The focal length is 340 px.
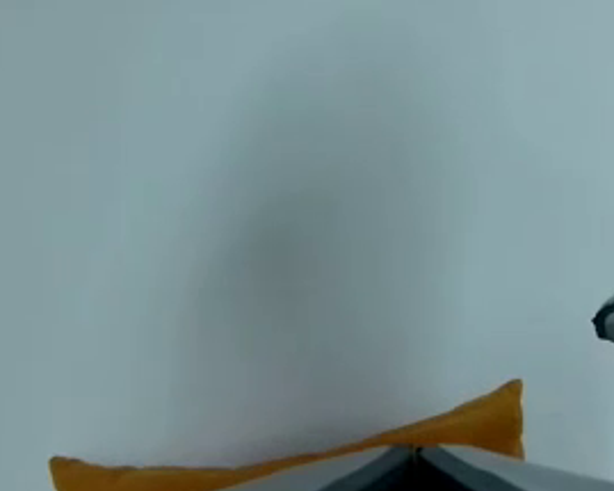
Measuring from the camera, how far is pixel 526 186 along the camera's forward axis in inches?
16.99

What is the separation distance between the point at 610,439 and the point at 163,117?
872 millimetres

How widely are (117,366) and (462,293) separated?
43.0 cm

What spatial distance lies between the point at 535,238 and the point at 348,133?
0.305 m

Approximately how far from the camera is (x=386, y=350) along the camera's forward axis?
401 millimetres

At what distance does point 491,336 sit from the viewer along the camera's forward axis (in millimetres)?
409

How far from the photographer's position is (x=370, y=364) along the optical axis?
1.306 feet

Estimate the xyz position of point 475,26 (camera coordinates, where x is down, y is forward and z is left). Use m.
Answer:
(-0.354, 0.452, -0.239)

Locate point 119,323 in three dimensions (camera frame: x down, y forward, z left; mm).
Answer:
(83, 389, 216)

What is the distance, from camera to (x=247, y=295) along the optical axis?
400 millimetres

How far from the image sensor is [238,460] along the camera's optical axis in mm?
379

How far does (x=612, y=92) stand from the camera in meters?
0.460

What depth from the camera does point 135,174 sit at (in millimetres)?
407

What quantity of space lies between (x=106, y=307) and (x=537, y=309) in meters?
0.563

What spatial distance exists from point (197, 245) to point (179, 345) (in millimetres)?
114

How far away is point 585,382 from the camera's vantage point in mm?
409

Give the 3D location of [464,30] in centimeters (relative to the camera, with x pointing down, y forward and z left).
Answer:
(-33.8, 45.0, -21.8)

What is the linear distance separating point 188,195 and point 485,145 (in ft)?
1.278
